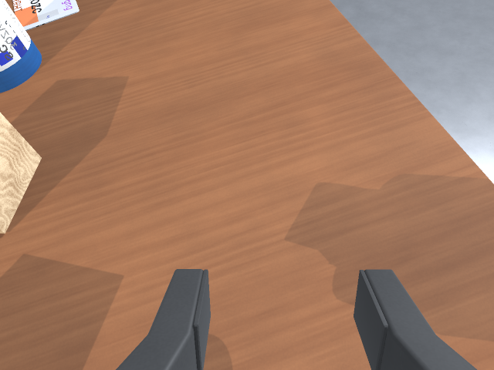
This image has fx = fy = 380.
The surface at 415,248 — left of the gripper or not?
nope

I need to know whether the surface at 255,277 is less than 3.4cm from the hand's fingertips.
nope

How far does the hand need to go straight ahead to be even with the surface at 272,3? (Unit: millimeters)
Approx. 230mm.

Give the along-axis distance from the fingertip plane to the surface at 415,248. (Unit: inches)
Roughly 1.8in ahead of the tips.

